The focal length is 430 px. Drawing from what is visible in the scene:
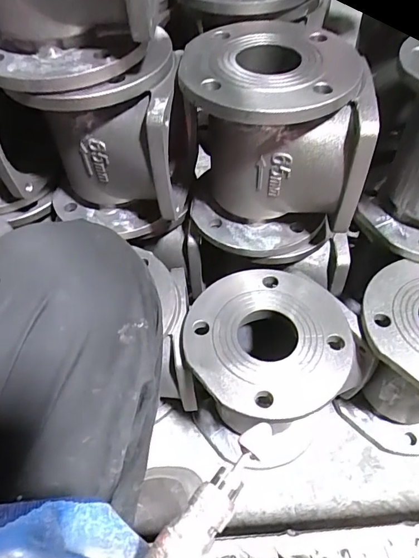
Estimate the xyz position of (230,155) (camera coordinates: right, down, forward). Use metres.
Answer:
(0.025, -0.143, 0.498)

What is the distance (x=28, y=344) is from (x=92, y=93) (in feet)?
0.904

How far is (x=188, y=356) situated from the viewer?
45.1cm

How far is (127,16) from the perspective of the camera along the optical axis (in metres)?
0.380

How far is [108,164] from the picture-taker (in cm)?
47.2

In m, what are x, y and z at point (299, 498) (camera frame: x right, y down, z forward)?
(0.114, 0.277, 0.545)

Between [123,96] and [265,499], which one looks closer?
[123,96]

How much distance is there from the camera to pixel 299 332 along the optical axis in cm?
46.4

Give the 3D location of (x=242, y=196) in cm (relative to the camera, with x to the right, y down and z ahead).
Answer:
(3.8, -9.5, 49.6)

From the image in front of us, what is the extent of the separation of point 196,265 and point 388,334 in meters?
0.265

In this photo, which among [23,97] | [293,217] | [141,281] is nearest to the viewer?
[141,281]

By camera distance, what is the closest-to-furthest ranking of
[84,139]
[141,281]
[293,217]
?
[141,281] < [84,139] < [293,217]

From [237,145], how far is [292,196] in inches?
3.24

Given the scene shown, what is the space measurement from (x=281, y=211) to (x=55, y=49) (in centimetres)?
28.2

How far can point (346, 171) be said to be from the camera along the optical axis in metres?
0.427

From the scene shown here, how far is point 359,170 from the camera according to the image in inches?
16.54

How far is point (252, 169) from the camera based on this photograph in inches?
18.02

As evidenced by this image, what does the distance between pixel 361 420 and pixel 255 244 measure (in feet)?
0.942

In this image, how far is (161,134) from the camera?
0.416 m

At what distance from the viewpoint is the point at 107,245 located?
253 millimetres

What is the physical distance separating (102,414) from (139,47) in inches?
13.16

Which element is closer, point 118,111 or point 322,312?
point 118,111

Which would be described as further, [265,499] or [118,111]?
[265,499]
